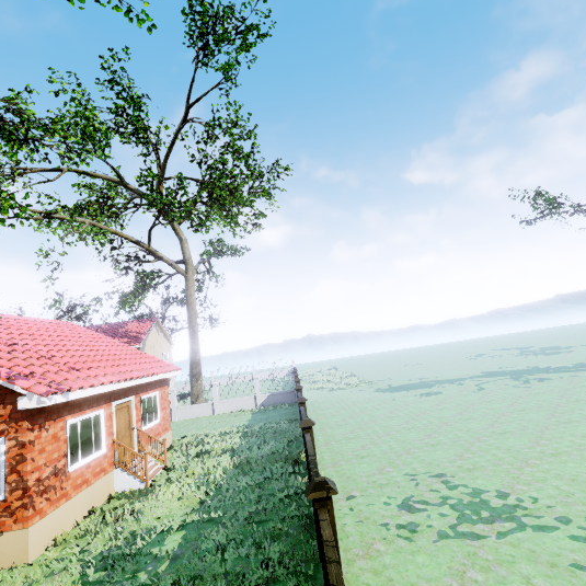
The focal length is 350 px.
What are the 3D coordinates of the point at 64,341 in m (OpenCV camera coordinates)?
(-8.95, 1.91, 14.41)

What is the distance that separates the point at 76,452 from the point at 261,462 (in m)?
5.69

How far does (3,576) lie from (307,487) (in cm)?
874

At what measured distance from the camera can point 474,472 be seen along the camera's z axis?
9.34 m

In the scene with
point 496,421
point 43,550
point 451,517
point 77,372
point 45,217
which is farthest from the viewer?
point 45,217

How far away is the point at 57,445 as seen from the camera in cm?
993

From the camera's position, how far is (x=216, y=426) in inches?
852

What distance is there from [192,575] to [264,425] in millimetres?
12857

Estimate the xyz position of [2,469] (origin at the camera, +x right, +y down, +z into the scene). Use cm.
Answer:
(-683, 419, 876)

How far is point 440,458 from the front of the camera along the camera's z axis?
10.8 meters

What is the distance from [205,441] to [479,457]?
40.7 feet

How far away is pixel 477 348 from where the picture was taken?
55.3 meters

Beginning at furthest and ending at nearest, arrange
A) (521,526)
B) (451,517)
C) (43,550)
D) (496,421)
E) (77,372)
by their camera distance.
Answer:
(496,421) → (77,372) → (43,550) → (451,517) → (521,526)

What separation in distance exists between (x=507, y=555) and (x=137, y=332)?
39121 mm

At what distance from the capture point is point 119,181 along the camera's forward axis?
111 feet

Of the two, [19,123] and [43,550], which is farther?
[19,123]

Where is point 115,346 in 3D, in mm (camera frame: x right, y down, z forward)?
(-8470, 2605, 17474)

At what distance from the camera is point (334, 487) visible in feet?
12.3

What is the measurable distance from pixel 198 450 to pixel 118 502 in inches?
198

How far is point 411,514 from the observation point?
25.5 ft

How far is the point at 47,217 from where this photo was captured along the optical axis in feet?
82.5

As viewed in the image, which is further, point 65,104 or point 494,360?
point 494,360

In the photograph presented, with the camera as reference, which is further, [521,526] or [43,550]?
[43,550]
